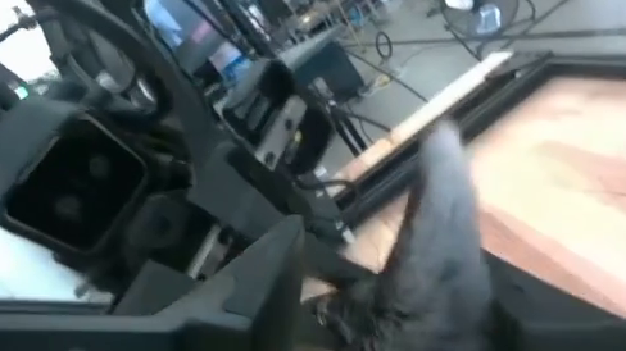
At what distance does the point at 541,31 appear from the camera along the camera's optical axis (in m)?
2.637

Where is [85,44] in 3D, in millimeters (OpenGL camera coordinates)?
(-172, 100, -309)

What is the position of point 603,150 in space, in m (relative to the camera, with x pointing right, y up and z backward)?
(0.242, 0.021, -0.340)

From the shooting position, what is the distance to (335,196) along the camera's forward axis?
0.535m

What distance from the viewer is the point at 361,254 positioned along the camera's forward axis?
43.9 centimetres

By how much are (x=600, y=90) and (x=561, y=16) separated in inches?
109.69

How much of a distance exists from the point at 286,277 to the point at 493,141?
16.75 inches

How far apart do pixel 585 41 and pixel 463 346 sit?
2701 mm

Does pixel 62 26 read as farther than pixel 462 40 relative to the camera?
No

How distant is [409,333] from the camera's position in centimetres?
8.4

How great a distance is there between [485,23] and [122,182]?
3.282 meters

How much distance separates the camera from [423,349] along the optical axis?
0.082 metres

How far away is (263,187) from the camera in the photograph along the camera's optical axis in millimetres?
172

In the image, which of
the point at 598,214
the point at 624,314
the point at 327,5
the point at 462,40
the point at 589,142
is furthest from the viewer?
the point at 327,5

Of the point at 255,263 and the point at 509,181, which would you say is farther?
the point at 509,181

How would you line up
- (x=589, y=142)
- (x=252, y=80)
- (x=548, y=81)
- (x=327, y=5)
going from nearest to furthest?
(x=252, y=80)
(x=589, y=142)
(x=548, y=81)
(x=327, y=5)

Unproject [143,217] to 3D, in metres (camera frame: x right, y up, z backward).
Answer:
(-0.068, -0.017, -0.167)

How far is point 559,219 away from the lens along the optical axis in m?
0.314

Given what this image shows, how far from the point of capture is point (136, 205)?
16.8cm

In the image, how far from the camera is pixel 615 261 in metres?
0.262

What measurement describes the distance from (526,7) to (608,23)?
992mm

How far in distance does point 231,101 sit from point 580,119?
0.356 metres

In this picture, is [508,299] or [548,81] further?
[548,81]
